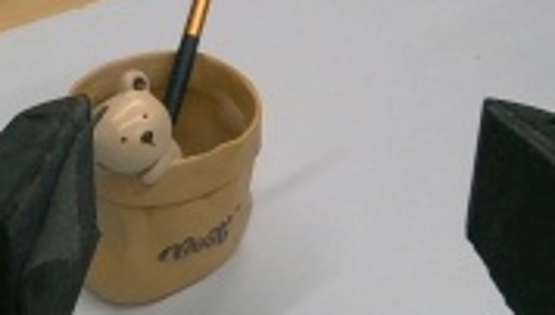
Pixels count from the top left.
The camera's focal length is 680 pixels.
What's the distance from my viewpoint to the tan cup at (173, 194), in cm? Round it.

24 cm

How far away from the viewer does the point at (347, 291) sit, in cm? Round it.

30 cm

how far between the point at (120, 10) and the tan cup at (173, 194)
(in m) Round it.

0.24 m

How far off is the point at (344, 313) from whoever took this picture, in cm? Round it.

29 cm

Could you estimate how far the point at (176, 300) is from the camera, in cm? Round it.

28 cm

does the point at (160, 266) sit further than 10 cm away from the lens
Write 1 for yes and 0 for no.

1

